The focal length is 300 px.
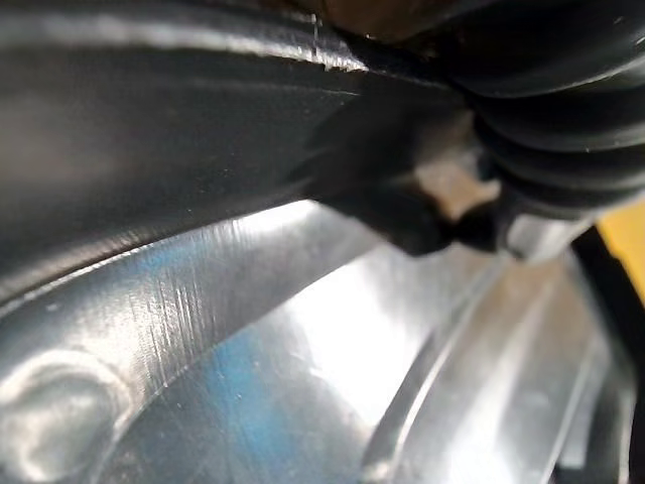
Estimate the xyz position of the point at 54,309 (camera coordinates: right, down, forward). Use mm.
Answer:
(-84, 17, 91)

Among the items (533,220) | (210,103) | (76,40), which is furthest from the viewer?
(533,220)

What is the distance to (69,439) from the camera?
0.265ft

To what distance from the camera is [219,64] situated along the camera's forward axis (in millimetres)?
61

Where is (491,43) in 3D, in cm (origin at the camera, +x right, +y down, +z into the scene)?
(3.3, -4.4, 6.4)

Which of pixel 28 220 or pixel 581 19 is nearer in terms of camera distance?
pixel 581 19

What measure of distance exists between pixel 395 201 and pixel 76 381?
122 millimetres

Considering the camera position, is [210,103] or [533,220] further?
[533,220]

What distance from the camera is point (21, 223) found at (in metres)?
0.07

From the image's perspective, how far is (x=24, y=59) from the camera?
0.04 m

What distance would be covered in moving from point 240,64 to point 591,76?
0.237ft

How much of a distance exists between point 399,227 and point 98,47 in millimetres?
106

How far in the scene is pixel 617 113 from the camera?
0.07 meters

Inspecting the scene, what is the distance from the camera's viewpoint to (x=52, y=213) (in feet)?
0.25

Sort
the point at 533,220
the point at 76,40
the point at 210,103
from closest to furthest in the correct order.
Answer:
1. the point at 76,40
2. the point at 210,103
3. the point at 533,220

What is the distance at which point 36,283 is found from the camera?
0.292 ft

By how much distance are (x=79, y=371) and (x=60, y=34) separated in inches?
3.52

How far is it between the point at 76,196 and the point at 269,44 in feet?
0.19

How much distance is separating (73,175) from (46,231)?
0.02m

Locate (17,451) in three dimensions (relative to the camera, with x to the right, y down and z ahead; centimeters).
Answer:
(-6.5, 4.1, 6.0)

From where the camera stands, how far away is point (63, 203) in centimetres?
7.5

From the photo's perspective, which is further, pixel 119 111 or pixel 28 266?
pixel 28 266

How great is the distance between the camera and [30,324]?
0.288ft
